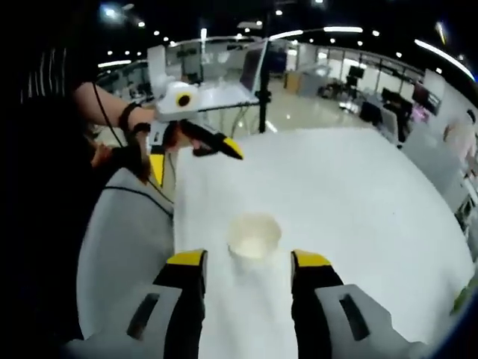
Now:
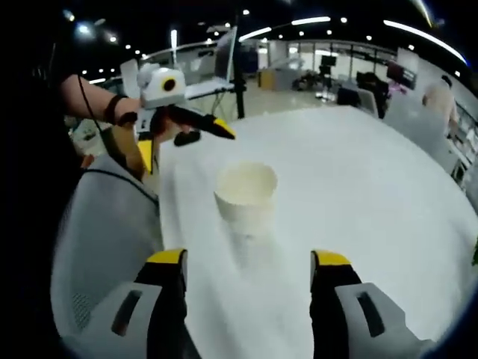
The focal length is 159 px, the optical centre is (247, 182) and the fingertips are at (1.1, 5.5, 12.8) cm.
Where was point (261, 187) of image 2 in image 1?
[267, 236]
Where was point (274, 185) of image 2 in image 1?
[279, 235]
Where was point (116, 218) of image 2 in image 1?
[133, 231]
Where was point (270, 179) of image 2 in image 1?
[275, 230]
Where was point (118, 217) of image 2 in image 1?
[134, 229]
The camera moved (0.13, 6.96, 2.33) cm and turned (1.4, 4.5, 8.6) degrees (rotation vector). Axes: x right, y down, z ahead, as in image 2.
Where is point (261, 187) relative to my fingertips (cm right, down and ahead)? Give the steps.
Same point in image 1: (267, 236)
Lens distortion: small
Without the rotation = (267, 236) rotated by (-1.4, -4.5, -8.6) degrees = (263, 237)
Disparity in y = 237 - 187 = 50 px
Pixels from centre = 237 - 182 = 55 px
Depth = (focal length · move down - pixels from centre · move ahead) / disparity = (159 · 6.96 - 55 · 2.33) / 50 = (1106.64 - 128.15) / 50 = 978.49 / 50 = 19.6 cm
Right of the camera = (x - centre x) · depth / focal length = (261 - 247) · 19.6 / 159 = 1.7 cm
Down from the camera = (y - centre y) · depth / focal length = (187 - 182) · 19.6 / 159 = 0.6 cm
Offset = (right, down, depth) - fingertips = (1.7, 0.6, 19.6) - (1.1, 5.5, 12.8) = (0.6, -4.9, 6.8) cm
Between the fingers? no
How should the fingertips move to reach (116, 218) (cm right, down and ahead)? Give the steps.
Same point in image 1: (133, 231)
Lens distortion: too large to triangulate
Depth ≈ 18.9 cm
Right of the camera ≈ -21.4 cm
Down from the camera ≈ 5.9 cm
Offset = (right, down, depth) - fingertips = (-21.4, 5.9, 18.9) - (1.1, 5.5, 12.8) = (-22.5, 0.4, 6.1) cm
Between the fingers? no
